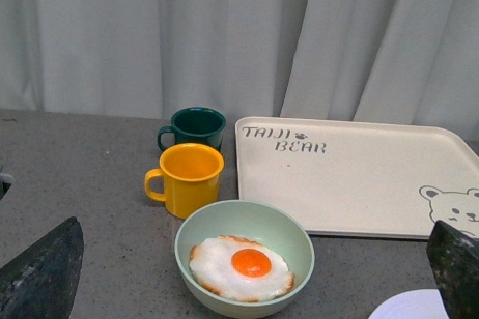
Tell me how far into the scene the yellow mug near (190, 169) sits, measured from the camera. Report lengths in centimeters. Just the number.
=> 53.0
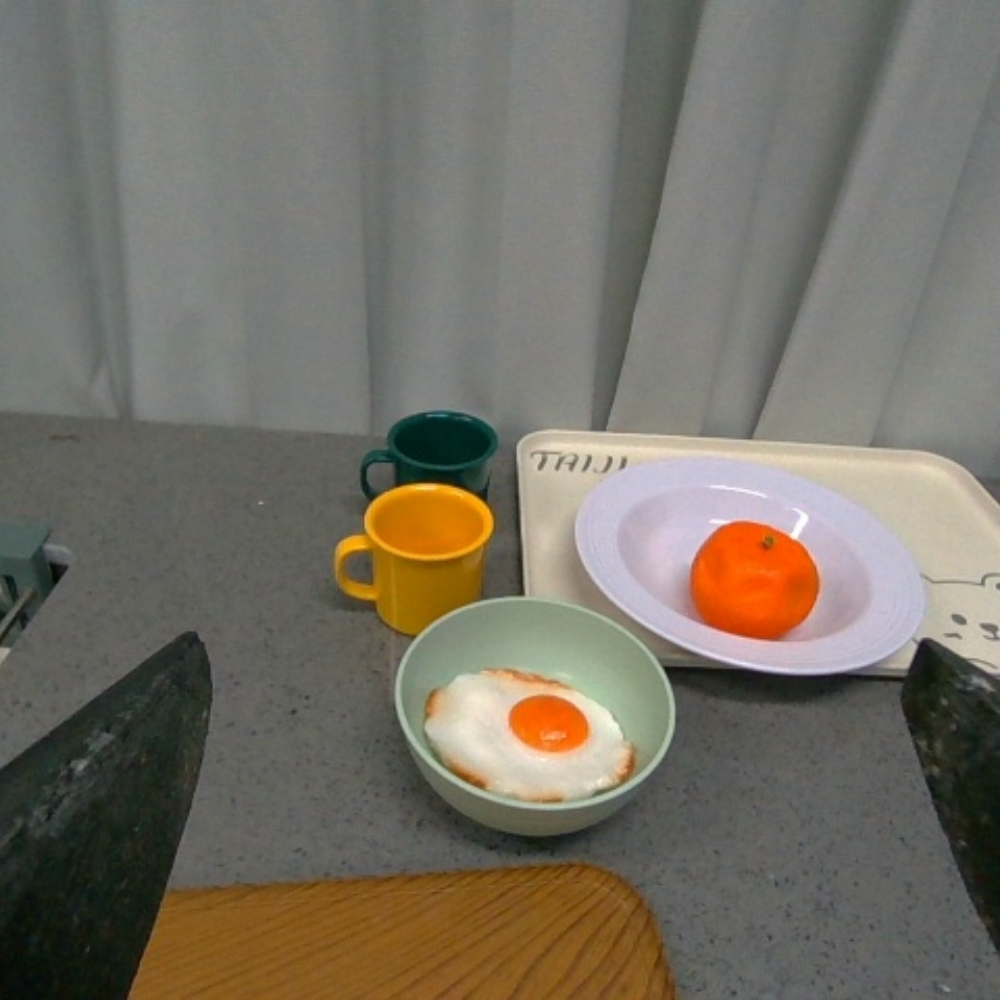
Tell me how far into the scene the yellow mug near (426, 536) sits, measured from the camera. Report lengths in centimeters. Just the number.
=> 53.2
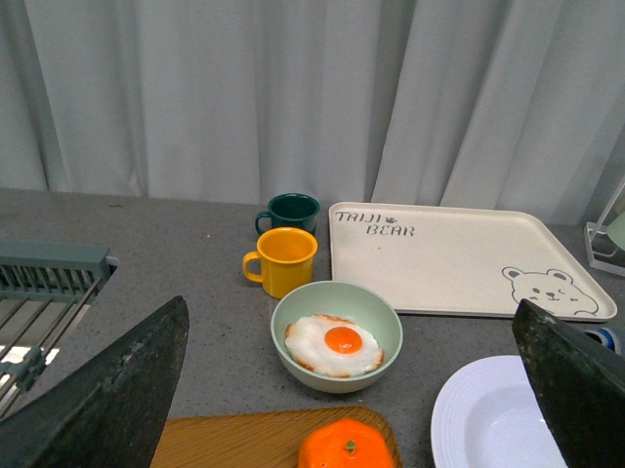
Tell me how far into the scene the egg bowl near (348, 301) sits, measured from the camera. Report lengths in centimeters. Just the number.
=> 45.9
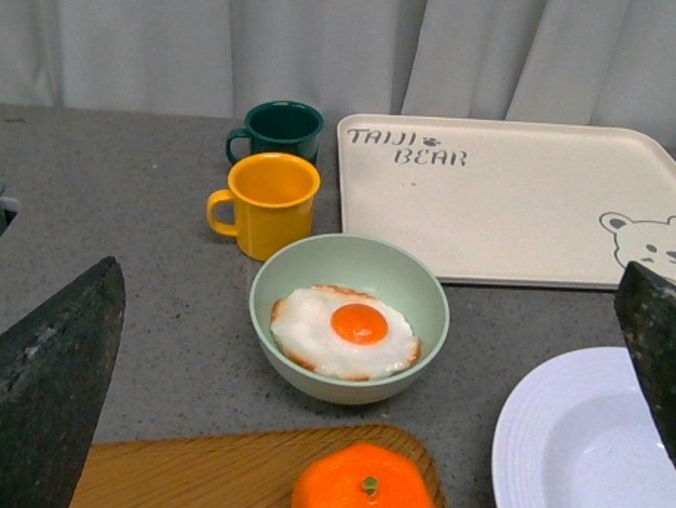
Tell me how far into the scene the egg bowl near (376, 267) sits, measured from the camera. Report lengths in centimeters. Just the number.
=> 45.7
